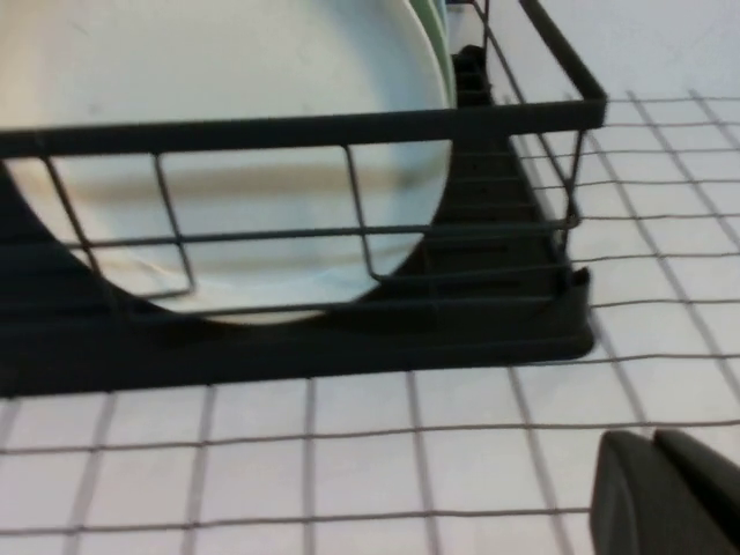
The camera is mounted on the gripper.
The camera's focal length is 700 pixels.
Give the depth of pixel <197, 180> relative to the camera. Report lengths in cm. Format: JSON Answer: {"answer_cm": 32.7}
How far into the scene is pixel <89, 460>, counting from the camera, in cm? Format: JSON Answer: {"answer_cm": 29.9}
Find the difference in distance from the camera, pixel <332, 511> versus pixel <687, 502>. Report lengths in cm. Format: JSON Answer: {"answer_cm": 19.1}
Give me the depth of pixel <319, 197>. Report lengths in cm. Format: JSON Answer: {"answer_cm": 33.0}
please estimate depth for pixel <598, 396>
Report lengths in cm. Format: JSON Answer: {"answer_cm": 31.2}
